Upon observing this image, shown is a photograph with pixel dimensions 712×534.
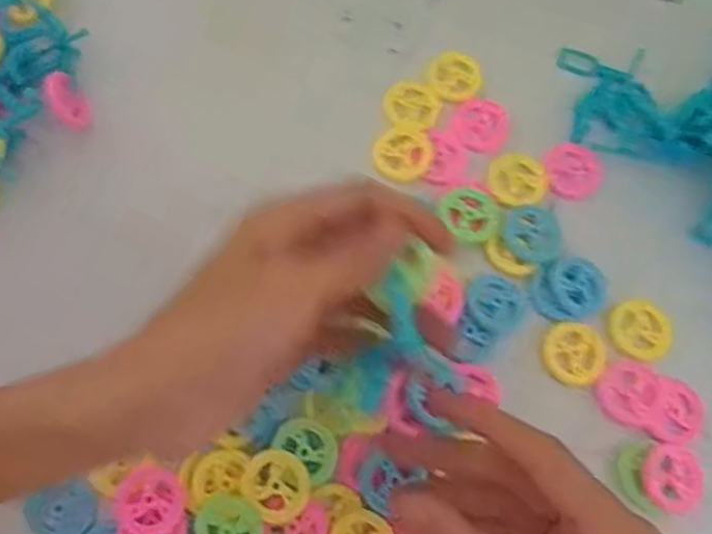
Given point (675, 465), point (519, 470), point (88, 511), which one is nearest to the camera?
point (519, 470)

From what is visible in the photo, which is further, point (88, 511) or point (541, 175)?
point (541, 175)

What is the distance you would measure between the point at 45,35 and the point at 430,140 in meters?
0.209

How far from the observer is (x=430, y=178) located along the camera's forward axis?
1.219 feet

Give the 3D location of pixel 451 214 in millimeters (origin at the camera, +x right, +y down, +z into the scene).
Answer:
(46, -28, 366)

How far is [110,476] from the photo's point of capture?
31.4 centimetres

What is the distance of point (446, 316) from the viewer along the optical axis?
35.4cm

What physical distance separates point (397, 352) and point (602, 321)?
15.4 centimetres

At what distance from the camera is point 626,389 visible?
35.8cm

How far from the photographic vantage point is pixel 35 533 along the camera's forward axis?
0.306m

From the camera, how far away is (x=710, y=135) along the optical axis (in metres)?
0.369

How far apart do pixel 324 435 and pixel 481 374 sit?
8.0cm

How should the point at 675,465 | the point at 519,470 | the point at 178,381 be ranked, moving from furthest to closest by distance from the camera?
the point at 675,465
the point at 519,470
the point at 178,381

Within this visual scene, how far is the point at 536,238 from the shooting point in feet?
1.201

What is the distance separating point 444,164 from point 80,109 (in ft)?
0.630

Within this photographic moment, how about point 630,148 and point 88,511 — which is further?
point 630,148

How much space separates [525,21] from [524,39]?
0.041 feet

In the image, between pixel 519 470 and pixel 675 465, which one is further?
pixel 675 465

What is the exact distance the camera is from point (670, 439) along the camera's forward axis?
354 mm

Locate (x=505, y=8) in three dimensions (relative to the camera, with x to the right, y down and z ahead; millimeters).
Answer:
(98, -174, 482)

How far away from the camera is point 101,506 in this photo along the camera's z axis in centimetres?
31.3

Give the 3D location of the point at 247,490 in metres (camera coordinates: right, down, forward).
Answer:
(-0.048, 0.097, 0.315)

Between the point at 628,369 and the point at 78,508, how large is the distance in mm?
262
